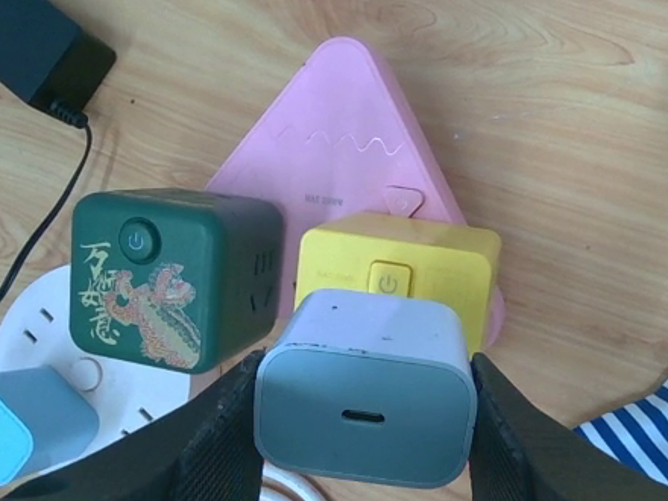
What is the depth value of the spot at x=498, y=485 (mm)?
About 93 millimetres.
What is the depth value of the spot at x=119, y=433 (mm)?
About 290 millimetres.
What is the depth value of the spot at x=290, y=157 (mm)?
About 265 millimetres.
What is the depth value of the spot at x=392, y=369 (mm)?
About 117 millimetres.
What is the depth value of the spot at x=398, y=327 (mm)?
About 137 millimetres.
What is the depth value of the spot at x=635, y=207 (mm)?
About 266 millimetres.
